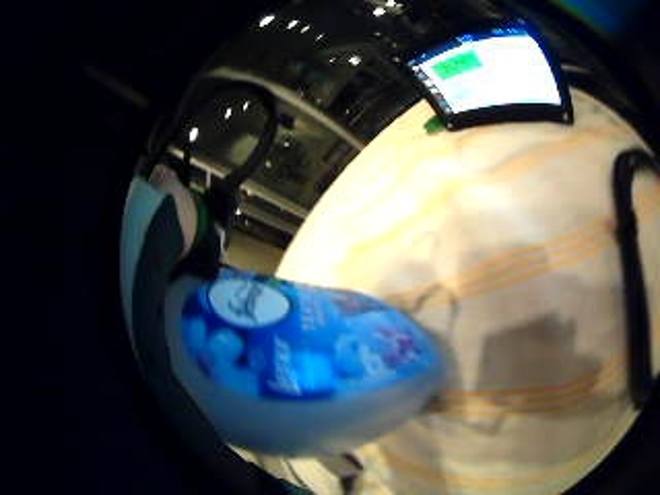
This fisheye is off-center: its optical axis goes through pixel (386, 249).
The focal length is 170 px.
**Question:** So how far away from us is the spot at <322, 324> in this picture, in mm?
**Answer:** 63

**Question:** How far does the spot at <458, 291> sit from the spot at <448, 221>, in mm?
**Answer:** 54

**Question:** What distance separates the spot at <405, 203> from the camera, in mm?
**Answer:** 167

**Question:** Depth to the spot at <446, 238>, please. Report lengths in mm.
**Answer:** 118

**Question:** camera to the spot at <370, 229> distance pls
Report lengths in mm.
**Answer:** 195

